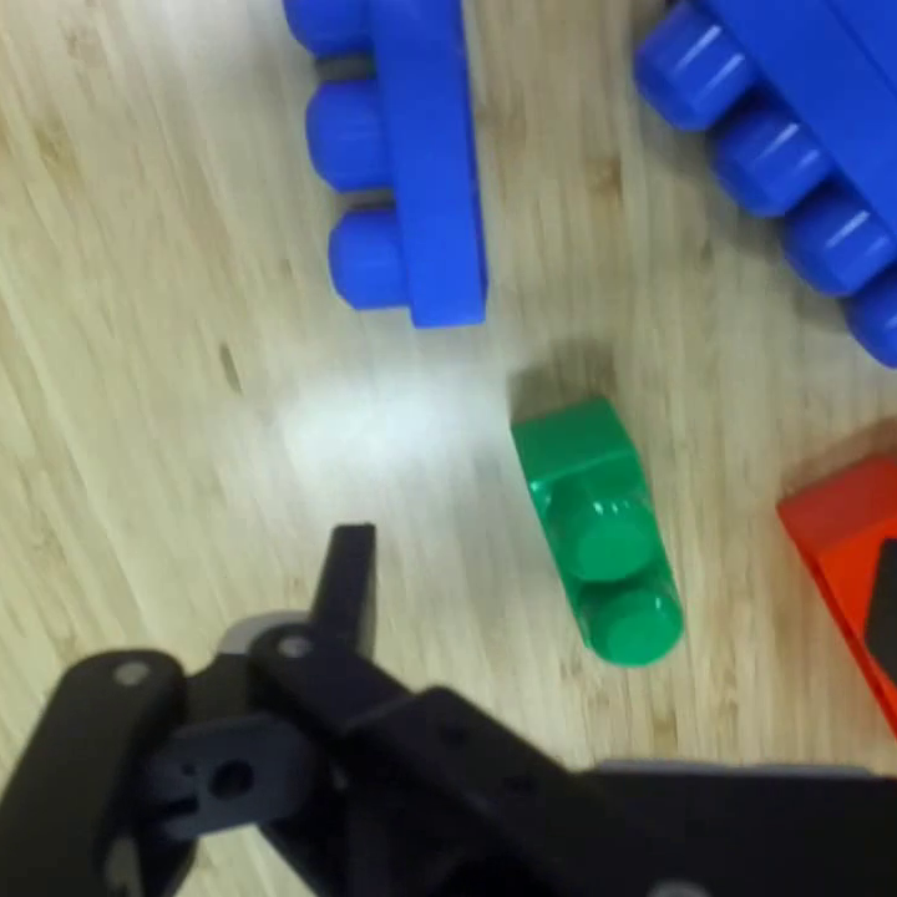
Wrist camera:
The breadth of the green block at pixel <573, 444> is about 1.1 inches.
